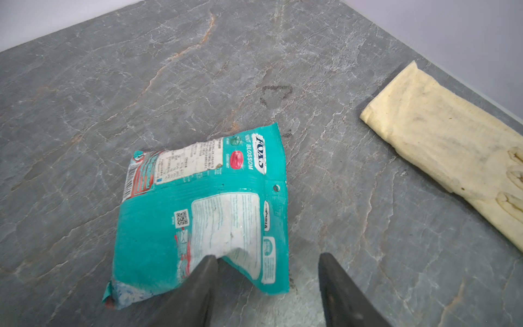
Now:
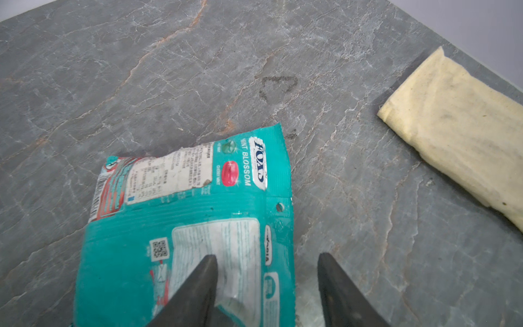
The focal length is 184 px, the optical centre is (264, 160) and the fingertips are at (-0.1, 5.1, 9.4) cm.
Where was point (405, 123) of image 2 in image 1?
[382, 123]
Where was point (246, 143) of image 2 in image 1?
[249, 138]
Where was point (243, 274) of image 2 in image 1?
[247, 231]
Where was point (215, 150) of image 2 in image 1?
[225, 142]
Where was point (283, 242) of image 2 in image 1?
[279, 216]
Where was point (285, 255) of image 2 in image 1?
[280, 226]
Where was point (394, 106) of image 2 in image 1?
[373, 110]
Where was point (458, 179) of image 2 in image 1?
[426, 169]
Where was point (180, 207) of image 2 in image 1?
[198, 184]
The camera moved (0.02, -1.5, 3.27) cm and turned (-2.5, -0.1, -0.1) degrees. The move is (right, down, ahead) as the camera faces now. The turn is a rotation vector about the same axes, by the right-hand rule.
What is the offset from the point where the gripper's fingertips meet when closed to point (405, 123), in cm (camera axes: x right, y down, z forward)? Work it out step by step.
Match in image 1: (382, 123)
Lens distortion: small
Corrected for the turn = (382, 123) rotated by (2.5, 0.1, 0.1) degrees = (384, 115)
Disparity in x = 384 - 405 = -21 px
Pixels from centre = 384 - 264 = 120 px
Depth = (focal length × move right - pixels from centre × move ahead) / disparity = (184 × 0.02 - 120 × 3.27) / (-21) = (3.68 - 392.4) / (-21) = -388.72 / (-21) = 18.5 cm
Right of the camera = (x - centre x) × depth / focal length = (405 - 264) × 18.5 / 184 = 14.2 cm
Down from the camera = (y - centre y) × depth / focal length = (123 - 160) × 18.5 / 184 = -3.7 cm
From the fingertips = (right, down, depth) - fingertips = (14.2, -3.7, 18.5) - (-0.1, 5.1, 9.4) = (14.3, -8.8, 9.1) cm
Would the fingertips close on that exact spot? no
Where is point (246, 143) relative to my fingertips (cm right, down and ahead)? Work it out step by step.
Match in image 1: (249, 138)
Lens distortion: small
Corrected for the turn = (249, 138) rotated by (2.5, 0.1, 0.1) degrees = (249, 130)
Disparity in y = 130 - 143 = -13 px
Pixels from centre = 130 - 160 = -30 px
Depth = (focal length × move down - pixels from centre × move ahead) / disparity = (184 × (-1.5) - (-30) × 3.27) / (-13) = (-276 - (-98.1)) / (-13) = -177.9 / (-13) = 13.7 cm
Right of the camera = (x - centre x) × depth / focal length = (246 - 264) × 13.7 / 184 = -1.3 cm
Down from the camera = (y - centre y) × depth / focal length = (143 - 160) × 13.7 / 184 = -1.3 cm
From the fingertips = (right, down, depth) - fingertips = (-1.3, -1.3, 13.7) - (-0.1, 5.1, 9.4) = (-1.2, -6.4, 4.3) cm
Would the fingertips close on that exact spot? no
